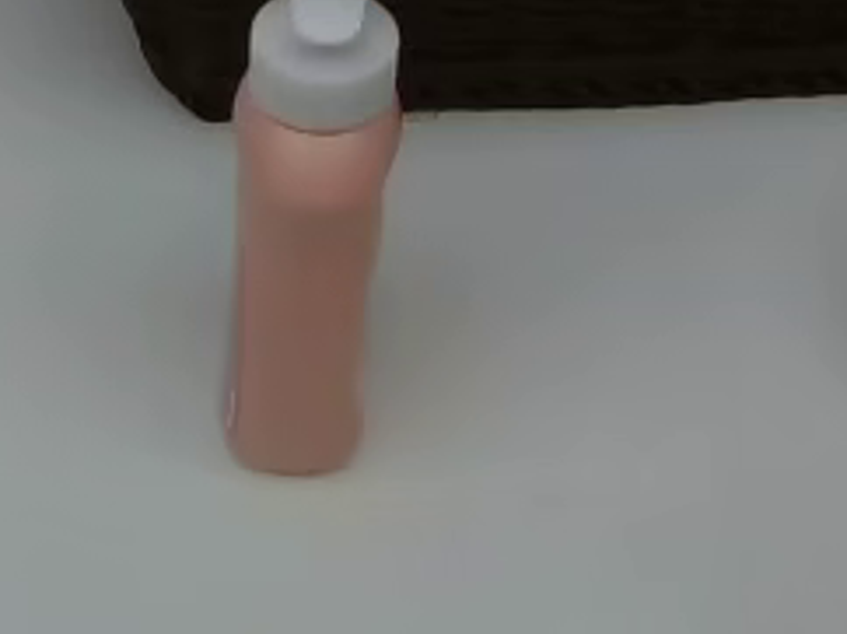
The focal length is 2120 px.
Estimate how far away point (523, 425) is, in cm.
47.4
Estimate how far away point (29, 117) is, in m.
0.531
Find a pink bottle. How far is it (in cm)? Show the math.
Location: (316, 113)
Opposite edges: (240, 229), (380, 232)
Size in the image = sqrt((380 - 240)**2 + (232 - 229)**2) = 140 px
Actual size ~ 2.7 cm
Distance from the camera = focal length * actual size / size in the image = 2120 * 2.7 / 140 = 40.9 cm
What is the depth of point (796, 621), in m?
0.443
